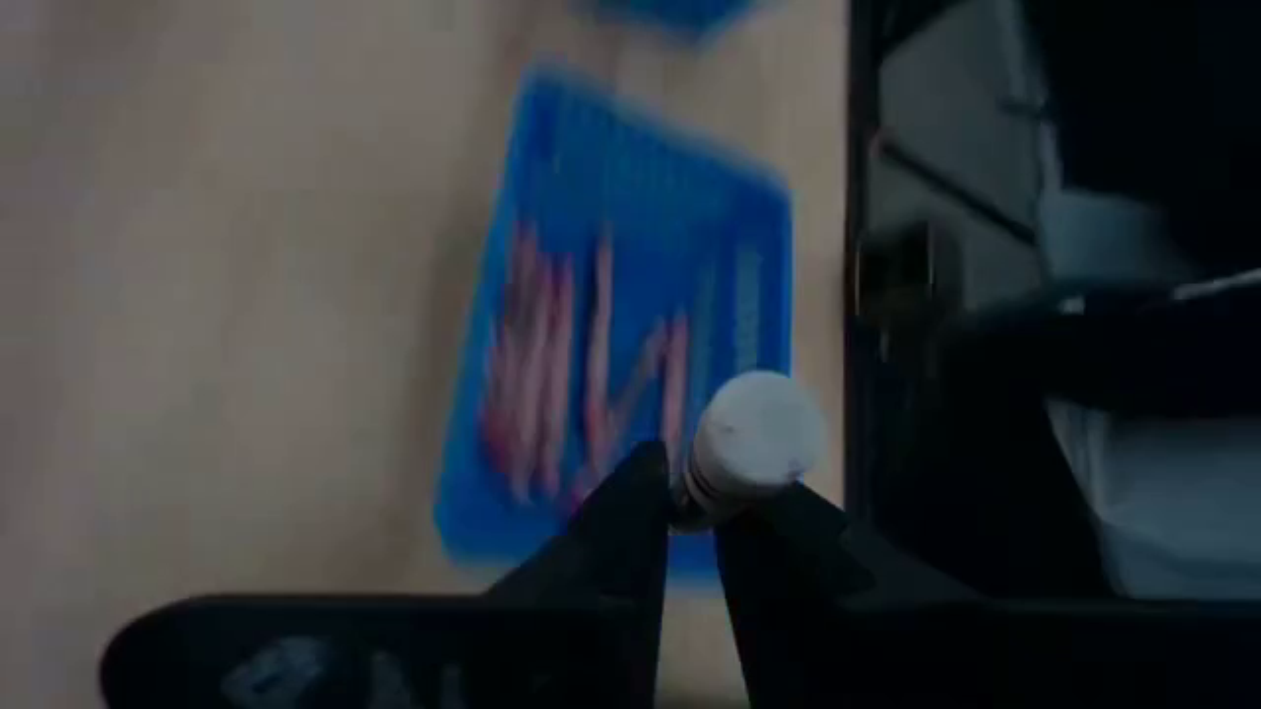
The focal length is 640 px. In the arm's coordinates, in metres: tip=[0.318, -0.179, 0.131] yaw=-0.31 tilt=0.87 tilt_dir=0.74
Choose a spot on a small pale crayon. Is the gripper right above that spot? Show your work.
Small pale crayon: pixel (755, 438)
Going straight down, the gripper lands at: (466, 539)
Gap right in the image ≈ -0.016 m, after correcting for the viewing angle (in raw pixels, the point is right of the landing spot)
Gap up in the image ≈ -0.004 m
Image right, in the arm's axes = (cos(yaw), sin(yaw)) = (cos(-0.31), sin(-0.31)) = (0.952, -0.305)
Image up, in the arm's axes = (-sin(yaw), cos(yaw)) = (0.305, 0.952)
Move = gap right · image right + gap up · image up = -0.016 · (0.952, -0.305) + (-0.004) · (0.305, 0.952) = (-0.016, 0.001) m
New position = tip + move = (0.318, -0.179) + (-0.016, 0.001) = (0.302, -0.178) m
Length of the move = √((-0.016)² + 0.001²) = 0.016 m
Lined up (within 0.02 m)? 0.016 < 0.02, so yes
